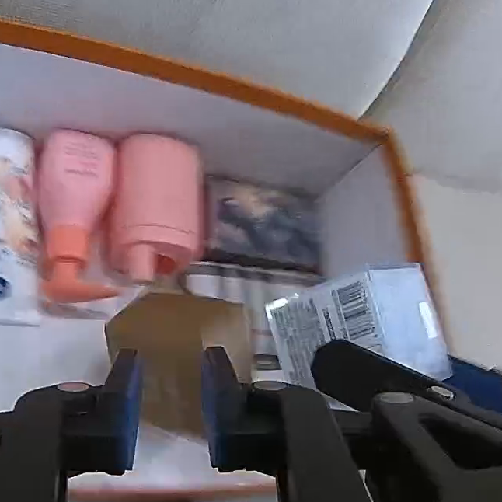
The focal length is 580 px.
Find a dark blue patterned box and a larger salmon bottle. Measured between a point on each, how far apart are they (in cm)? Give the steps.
Dark blue patterned box: at (262, 224), depth ≈ 37.6 cm
Larger salmon bottle: at (159, 203), depth ≈ 31.9 cm
Difference in the image plane ≈ 6.5 cm
Depth difference = 37.6 − 31.9 = 5.7 cm
Straight-line distance = √(difference in the image plane² + depth difference²) = √(6.5² + 5.7²) = 8.6 cm
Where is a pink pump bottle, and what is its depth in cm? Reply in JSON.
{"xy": [73, 207], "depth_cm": 31.4}
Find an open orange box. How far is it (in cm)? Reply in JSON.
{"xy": [406, 188], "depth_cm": 32.8}
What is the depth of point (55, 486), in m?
0.070
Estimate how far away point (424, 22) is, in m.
0.413
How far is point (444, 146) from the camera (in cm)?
52.1
